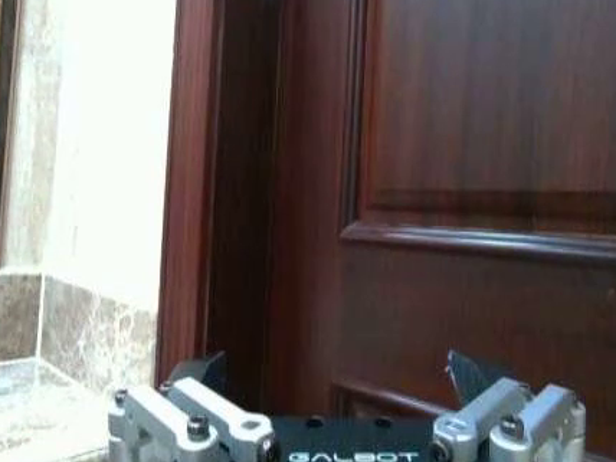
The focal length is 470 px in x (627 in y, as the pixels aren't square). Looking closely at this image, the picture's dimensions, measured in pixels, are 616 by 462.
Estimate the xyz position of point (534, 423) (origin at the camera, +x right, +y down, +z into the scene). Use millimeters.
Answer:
(70, 45, 145)

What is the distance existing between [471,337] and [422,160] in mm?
142

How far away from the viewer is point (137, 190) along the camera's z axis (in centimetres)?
66.2

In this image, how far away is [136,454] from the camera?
155 mm

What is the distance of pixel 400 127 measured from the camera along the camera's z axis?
502 millimetres

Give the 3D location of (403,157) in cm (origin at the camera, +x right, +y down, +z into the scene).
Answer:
(10.1, -5.9, 49.8)

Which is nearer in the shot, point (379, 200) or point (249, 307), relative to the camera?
point (379, 200)

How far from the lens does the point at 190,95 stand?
567 millimetres

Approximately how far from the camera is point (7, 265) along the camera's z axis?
2.552 ft

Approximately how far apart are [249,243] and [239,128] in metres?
0.111

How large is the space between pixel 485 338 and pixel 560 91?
0.584 feet

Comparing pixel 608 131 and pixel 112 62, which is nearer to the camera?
pixel 608 131

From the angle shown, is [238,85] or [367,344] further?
[238,85]

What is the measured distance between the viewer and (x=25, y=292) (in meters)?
0.786

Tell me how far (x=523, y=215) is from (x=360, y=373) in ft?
0.698

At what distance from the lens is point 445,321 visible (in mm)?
459

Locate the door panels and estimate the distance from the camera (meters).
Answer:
(540,74), 0.413 meters

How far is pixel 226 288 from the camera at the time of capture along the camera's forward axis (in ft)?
1.901
